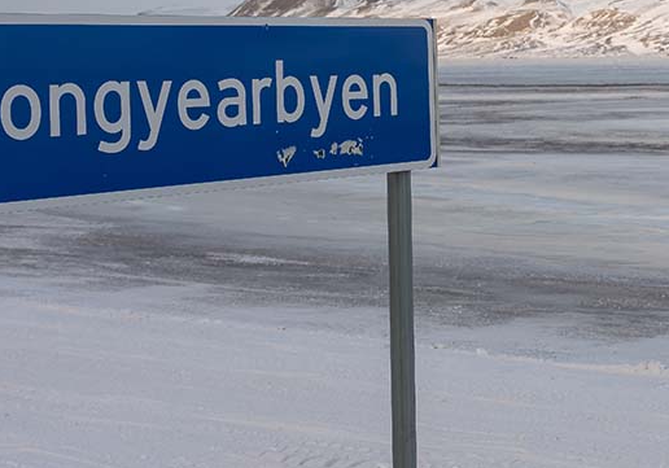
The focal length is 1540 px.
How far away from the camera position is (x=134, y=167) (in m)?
2.25

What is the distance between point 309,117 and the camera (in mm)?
2538

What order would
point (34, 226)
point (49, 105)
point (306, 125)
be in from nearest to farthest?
point (49, 105), point (306, 125), point (34, 226)

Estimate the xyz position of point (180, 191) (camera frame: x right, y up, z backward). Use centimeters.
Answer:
(-22, 6, -228)

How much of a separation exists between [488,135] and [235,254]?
705 inches

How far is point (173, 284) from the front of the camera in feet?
39.1

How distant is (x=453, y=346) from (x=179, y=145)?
22.5 ft

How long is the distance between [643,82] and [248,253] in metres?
51.6

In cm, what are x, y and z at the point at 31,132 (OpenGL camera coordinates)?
(-41, 14, -211)

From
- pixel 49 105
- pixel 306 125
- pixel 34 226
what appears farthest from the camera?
pixel 34 226

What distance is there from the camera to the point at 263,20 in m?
2.51

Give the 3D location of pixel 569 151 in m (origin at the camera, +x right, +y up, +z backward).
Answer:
(4.02, 1.42, -26.07)

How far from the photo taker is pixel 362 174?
2.70 meters

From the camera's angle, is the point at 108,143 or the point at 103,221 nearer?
the point at 108,143

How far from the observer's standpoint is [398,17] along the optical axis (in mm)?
2879

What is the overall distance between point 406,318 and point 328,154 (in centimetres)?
37

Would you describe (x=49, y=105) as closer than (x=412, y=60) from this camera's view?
Yes

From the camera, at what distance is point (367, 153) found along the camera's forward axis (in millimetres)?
2672

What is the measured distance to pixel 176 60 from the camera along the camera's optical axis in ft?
7.62

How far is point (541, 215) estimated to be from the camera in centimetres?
1648

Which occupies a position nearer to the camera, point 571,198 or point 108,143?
point 108,143

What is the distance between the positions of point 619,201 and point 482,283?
646 cm

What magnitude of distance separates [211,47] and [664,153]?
23214 mm
